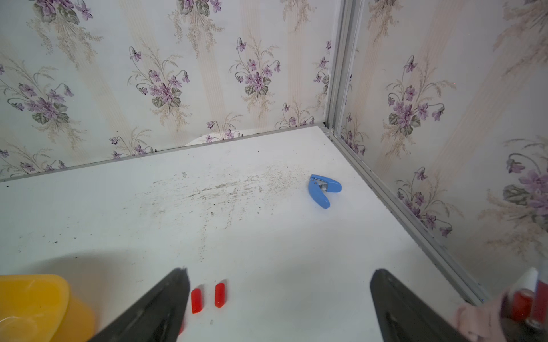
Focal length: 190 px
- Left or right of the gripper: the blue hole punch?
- right
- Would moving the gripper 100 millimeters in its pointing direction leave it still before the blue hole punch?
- yes
